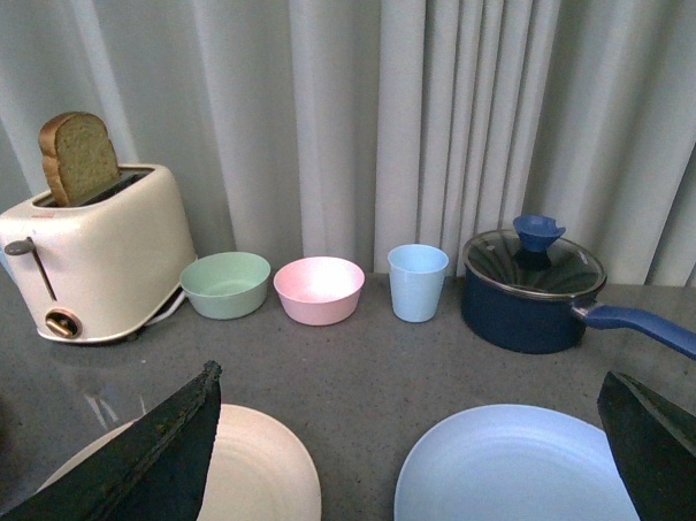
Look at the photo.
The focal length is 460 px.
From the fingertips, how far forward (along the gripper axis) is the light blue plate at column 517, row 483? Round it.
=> approximately 7 inches
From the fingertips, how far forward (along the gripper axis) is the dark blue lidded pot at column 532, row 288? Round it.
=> approximately 14 inches
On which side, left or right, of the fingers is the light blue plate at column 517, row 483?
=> right
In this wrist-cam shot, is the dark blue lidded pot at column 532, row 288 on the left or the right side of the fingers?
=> right
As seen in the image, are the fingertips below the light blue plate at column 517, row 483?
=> no
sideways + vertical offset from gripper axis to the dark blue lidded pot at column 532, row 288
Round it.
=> right by 7 inches, down by 7 inches
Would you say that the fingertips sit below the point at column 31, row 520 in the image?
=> no
